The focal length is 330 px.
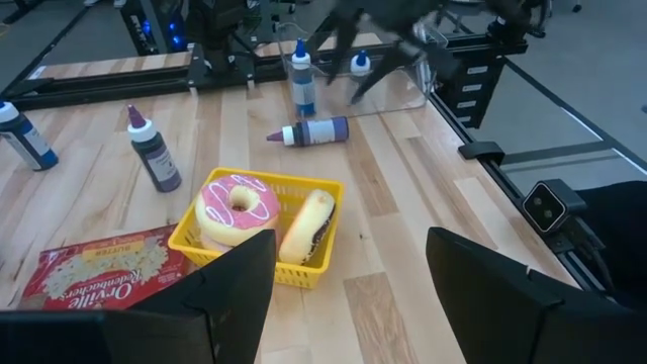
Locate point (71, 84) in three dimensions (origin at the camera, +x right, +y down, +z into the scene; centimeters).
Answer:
(-49.2, -19.5, 62.7)

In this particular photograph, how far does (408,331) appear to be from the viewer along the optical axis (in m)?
0.302

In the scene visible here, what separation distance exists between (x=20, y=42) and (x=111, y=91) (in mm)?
3697

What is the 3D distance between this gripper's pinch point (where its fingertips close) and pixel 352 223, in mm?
286

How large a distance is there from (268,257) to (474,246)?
5.7 centimetres

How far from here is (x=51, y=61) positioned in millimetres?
2764

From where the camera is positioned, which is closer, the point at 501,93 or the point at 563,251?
the point at 563,251

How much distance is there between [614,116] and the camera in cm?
202.2

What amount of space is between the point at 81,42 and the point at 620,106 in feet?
14.399

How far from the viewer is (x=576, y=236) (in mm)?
337

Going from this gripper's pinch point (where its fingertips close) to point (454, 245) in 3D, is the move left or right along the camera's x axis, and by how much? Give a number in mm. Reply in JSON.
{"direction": "right", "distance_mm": 25}

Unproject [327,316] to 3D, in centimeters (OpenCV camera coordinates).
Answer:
(0.1, 12.6, 31.3)

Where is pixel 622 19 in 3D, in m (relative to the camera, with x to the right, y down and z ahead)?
(2.915, -1.627, 3.194)

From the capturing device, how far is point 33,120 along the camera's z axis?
56.9cm

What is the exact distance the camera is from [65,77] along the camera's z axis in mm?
669

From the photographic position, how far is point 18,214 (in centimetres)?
41.3

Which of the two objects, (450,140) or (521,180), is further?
(521,180)

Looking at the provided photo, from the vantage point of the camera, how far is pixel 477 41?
714 millimetres

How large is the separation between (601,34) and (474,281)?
4.051 meters

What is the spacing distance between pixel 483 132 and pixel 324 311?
1926mm

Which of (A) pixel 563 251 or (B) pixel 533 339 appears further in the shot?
(A) pixel 563 251

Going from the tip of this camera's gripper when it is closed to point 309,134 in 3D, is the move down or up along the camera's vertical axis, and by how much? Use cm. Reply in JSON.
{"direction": "up", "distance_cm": 9.2}

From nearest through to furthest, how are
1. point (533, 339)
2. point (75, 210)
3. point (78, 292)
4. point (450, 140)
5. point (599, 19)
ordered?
point (533, 339) → point (78, 292) → point (75, 210) → point (450, 140) → point (599, 19)

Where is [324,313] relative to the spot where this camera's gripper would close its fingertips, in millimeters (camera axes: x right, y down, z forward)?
(-12, 105, 206)

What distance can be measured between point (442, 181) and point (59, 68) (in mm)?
820

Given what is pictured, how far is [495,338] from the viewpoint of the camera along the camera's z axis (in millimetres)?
71

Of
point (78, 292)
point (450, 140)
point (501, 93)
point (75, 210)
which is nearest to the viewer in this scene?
point (78, 292)
